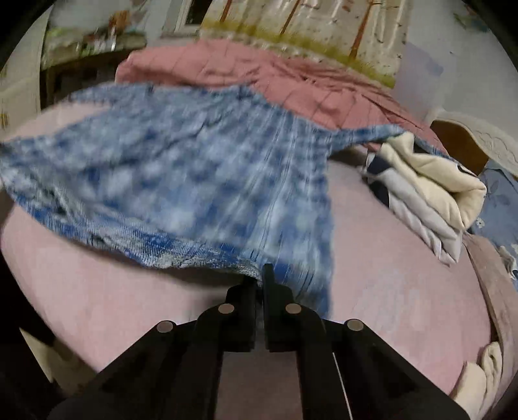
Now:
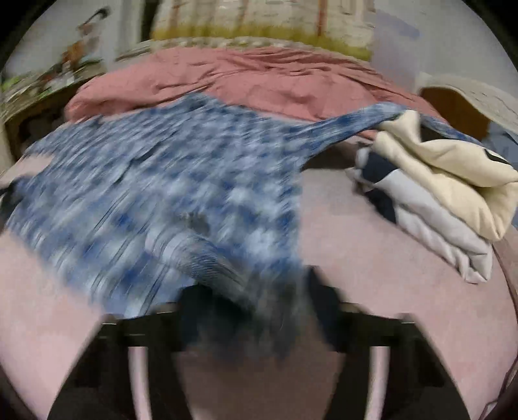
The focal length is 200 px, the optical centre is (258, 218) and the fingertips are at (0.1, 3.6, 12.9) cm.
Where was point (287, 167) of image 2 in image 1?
[318, 154]
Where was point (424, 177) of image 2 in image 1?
[410, 177]
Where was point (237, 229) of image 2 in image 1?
[285, 185]
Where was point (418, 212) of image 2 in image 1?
[403, 199]
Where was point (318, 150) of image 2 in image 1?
[340, 148]
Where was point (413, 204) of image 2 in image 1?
[399, 192]
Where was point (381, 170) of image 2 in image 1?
[380, 167]
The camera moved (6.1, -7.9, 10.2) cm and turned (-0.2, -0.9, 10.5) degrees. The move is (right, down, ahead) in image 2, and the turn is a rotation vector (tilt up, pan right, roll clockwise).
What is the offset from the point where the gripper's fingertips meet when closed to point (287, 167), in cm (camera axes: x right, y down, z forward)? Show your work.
Match in image 1: (318, 154)
Lens distortion: too large to triangulate
Depth ≈ 27.8 cm
Right of the camera ≈ 4.2 cm
Down from the camera ≈ -7.3 cm
Offset = (right, down, depth) - fingertips = (4.2, -7.3, 27.8) - (0.1, 3.6, 12.9) = (4.1, -10.9, 14.9) cm
Would closing now pinch that exact spot? no
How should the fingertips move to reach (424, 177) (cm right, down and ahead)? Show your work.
Match in image 1: (410, 177)
Lens distortion: too large to triangulate
Depth ≈ 18.9 cm
Right of the camera ≈ 21.7 cm
Down from the camera ≈ -5.4 cm
Offset = (right, down, depth) - fingertips = (21.7, -5.4, 18.9) - (0.1, 3.6, 12.9) = (21.6, -9.0, 6.0) cm
Would closing now pinch that exact spot? no
